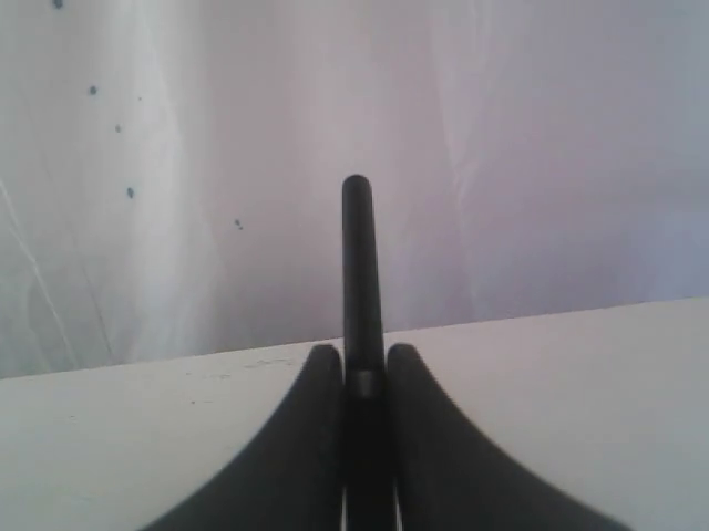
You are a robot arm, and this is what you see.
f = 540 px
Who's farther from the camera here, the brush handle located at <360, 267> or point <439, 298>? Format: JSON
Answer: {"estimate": "point <439, 298>"}
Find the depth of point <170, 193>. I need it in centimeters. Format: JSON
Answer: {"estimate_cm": 55.0}
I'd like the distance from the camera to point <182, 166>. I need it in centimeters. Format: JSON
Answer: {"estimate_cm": 53.9}
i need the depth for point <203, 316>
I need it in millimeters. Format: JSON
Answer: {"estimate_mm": 588}
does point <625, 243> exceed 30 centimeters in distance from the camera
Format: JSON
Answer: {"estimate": true}
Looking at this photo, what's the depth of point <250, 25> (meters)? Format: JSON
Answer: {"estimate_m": 0.485}
